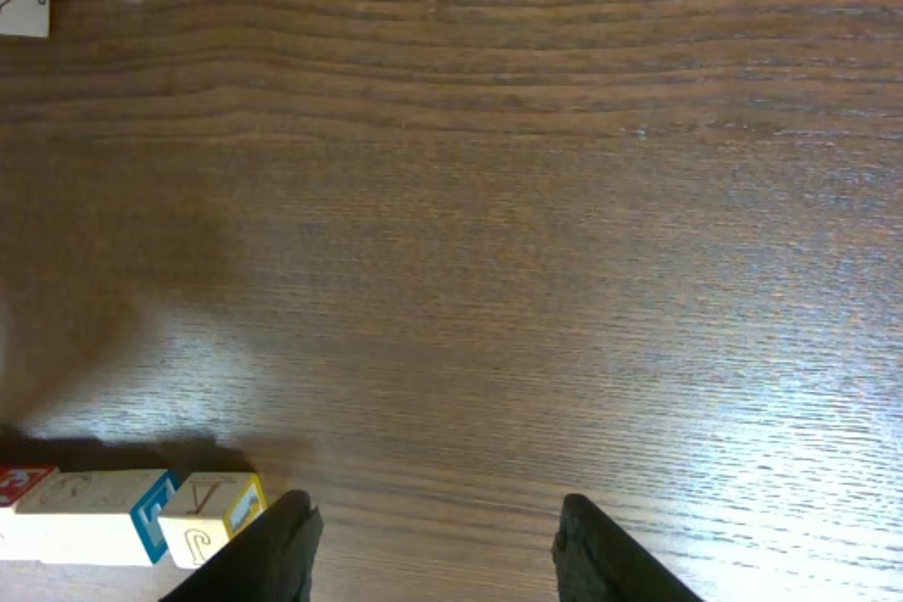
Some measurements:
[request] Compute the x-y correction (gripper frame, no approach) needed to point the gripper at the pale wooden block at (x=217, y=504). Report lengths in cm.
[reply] Left by 8.9cm, down by 9.7cm
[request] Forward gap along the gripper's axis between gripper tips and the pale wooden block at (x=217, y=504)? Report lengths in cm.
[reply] 10.6cm
